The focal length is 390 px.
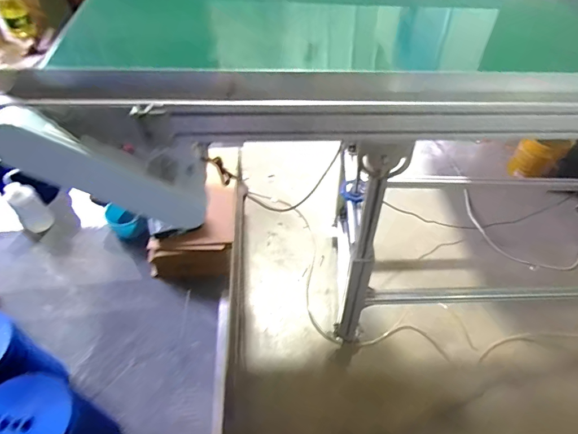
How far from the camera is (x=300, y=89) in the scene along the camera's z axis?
146.9cm

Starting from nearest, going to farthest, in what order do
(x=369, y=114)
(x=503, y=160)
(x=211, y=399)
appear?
(x=369, y=114), (x=211, y=399), (x=503, y=160)

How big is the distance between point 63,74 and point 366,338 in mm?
1261

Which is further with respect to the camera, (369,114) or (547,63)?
(547,63)

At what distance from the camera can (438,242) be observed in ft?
5.643

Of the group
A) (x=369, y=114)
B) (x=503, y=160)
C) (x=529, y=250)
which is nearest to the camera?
(x=369, y=114)

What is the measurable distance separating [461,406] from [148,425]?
3.450 feet

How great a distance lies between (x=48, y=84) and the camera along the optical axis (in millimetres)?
752

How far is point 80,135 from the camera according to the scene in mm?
734

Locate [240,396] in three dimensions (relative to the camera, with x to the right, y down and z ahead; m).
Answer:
(-0.167, 0.640, 1.364)

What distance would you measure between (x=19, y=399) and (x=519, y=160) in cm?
223.2

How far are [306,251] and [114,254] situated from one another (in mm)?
765

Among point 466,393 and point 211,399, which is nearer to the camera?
point 211,399

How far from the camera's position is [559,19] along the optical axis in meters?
1.485

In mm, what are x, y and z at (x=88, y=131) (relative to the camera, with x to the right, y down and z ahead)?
(-343, -145, 738)

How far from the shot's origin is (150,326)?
111.8 cm

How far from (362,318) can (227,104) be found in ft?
3.663

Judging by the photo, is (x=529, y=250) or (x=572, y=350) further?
(x=529, y=250)

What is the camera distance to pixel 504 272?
72.17 inches

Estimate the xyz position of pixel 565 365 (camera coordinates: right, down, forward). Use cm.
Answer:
(118.1, 63.4, 147.3)

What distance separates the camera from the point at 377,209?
881 millimetres

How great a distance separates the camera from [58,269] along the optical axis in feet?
4.067

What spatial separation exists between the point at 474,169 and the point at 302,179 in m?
1.126
